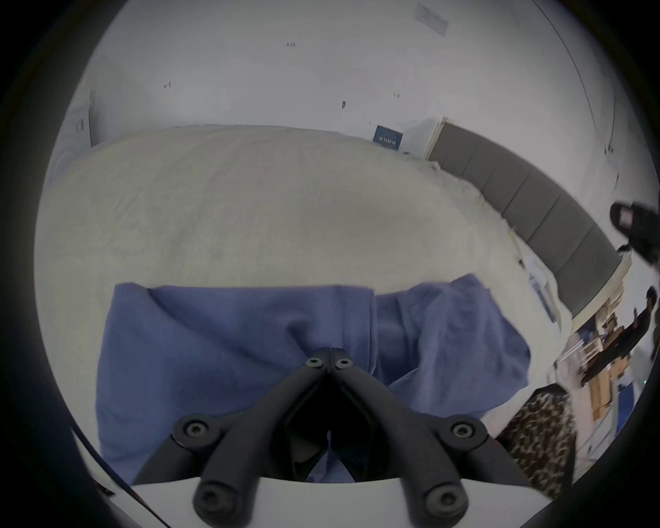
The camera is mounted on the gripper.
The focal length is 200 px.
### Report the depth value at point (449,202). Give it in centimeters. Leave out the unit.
49.0

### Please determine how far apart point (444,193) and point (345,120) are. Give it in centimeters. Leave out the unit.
71.0

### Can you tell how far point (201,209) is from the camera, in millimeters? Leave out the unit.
219

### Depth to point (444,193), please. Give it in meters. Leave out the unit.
0.536

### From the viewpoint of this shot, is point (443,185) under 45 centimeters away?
No.

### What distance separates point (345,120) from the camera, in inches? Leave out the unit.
34.4

